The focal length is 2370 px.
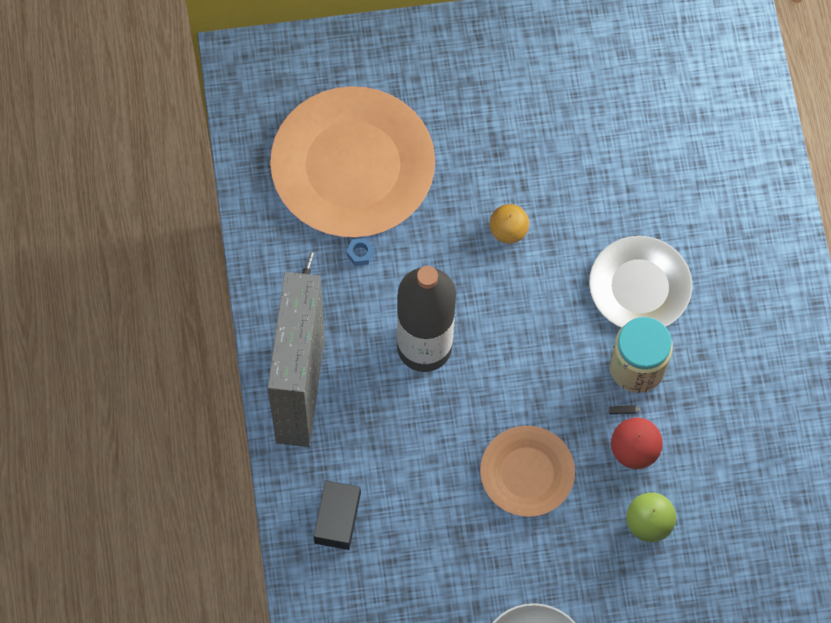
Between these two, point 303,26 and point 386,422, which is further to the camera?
point 303,26

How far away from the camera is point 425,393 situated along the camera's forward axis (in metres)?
3.749

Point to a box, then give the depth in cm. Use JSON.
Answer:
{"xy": [297, 359], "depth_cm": 347.6}

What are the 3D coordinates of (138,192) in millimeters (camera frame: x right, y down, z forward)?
(-563, -241, 4814)

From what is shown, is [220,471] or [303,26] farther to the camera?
[220,471]

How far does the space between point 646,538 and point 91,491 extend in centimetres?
137.8

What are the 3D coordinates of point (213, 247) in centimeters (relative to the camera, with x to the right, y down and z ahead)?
(-40.7, -13.0, 477.4)

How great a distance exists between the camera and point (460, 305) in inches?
149.67

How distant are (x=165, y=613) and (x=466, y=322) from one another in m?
1.067

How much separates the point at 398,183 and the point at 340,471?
496 millimetres

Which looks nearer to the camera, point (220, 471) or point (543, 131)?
point (543, 131)

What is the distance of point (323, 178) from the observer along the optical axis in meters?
3.872

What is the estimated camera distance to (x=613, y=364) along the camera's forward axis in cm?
371.9

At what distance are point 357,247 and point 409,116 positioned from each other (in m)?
0.243

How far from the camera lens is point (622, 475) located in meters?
3.706

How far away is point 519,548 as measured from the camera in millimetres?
3663

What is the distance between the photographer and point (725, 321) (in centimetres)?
379.7

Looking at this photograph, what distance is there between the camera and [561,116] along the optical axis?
3920mm
